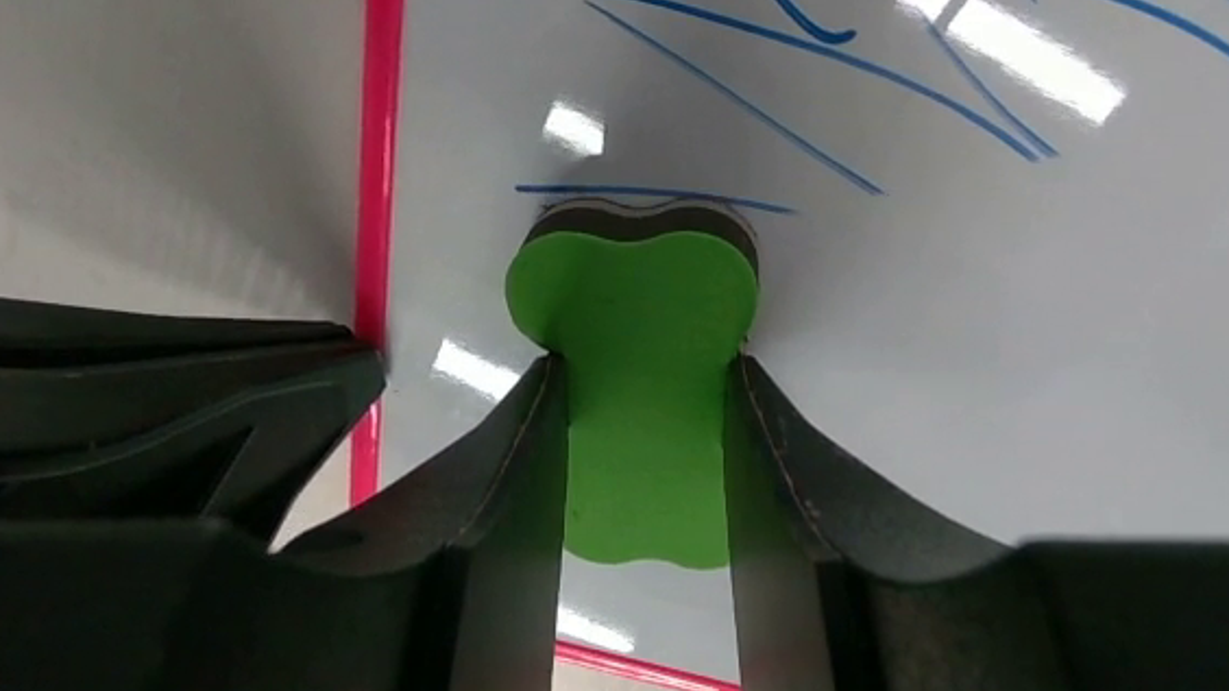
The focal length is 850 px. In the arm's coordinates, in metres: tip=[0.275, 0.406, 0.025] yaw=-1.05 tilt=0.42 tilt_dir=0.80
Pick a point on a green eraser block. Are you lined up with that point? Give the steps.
Green eraser block: pixel (633, 343)
Where the gripper would land: (646, 377)
Offset right in the picture ≈ -0.001 m
Offset up in the picture ≈ 0.009 m
Picture right, in the arm's axes = (cos(yaw), sin(yaw)) = (cos(-1.05), sin(-1.05)) = (0.498, -0.867)
Picture up, in the arm's axes = (-sin(yaw), cos(yaw)) = (0.867, 0.498)
Move = offset right × picture right + offset up × picture up = -0.001 × (0.498, -0.867) + 0.009 × (0.867, 0.498) = (0.007, 0.005) m
Target = tip + move = (0.275, 0.406) + (0.007, 0.005) = (0.282, 0.411) m
Length of the move = √(0.007² + 0.005²) = 0.009 m
Lined up (within 0.02 m)? 0.009 < 0.02, so yes
